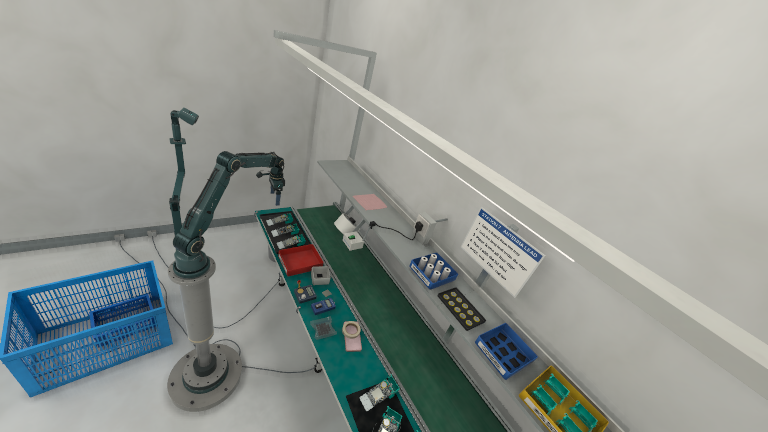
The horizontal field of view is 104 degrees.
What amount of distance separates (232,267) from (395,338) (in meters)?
1.697

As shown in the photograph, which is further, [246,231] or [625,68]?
[246,231]

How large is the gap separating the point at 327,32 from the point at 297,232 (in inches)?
63.79

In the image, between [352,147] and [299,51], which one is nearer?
[299,51]

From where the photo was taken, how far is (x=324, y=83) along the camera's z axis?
2518 mm

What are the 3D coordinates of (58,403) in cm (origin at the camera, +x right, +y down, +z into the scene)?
(-166.5, 95.9, 153.5)

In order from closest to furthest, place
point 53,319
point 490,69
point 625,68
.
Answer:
1. point 625,68
2. point 490,69
3. point 53,319

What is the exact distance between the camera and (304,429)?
170.6cm

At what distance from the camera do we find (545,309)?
3.901ft

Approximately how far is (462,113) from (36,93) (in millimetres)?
2442

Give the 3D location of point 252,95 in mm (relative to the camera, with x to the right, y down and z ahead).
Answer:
(-1039, -952, 2372)

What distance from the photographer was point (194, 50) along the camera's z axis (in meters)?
2.025

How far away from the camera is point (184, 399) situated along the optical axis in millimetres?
1643

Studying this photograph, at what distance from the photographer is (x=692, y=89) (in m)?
0.788

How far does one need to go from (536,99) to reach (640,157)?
1.296 feet

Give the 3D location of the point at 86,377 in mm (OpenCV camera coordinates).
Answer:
(-1638, 889, 1653)

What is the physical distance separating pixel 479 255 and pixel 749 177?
77.3 cm

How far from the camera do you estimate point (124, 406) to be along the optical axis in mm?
1591

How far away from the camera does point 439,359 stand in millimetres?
1436

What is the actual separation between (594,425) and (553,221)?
81.8 centimetres

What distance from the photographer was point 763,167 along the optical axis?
2.327 ft

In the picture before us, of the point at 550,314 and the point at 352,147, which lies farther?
the point at 352,147

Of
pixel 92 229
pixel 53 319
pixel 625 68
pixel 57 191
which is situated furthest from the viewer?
pixel 92 229
